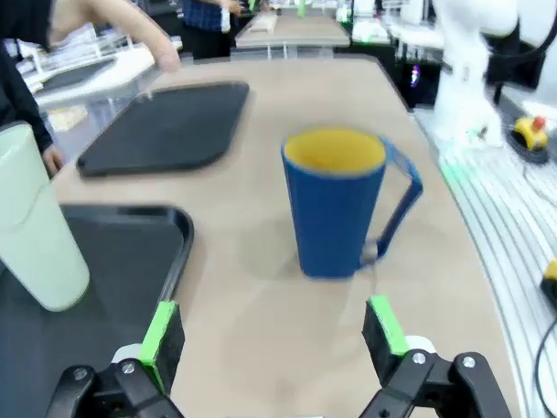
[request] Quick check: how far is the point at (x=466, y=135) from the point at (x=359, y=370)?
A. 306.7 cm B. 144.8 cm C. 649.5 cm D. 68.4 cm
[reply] D
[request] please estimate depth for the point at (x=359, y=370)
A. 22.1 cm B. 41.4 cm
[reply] A
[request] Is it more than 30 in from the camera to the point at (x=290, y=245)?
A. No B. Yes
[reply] A
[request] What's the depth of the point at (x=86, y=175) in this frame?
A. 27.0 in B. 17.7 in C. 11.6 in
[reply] B
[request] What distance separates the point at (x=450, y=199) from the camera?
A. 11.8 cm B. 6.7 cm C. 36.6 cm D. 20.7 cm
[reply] C
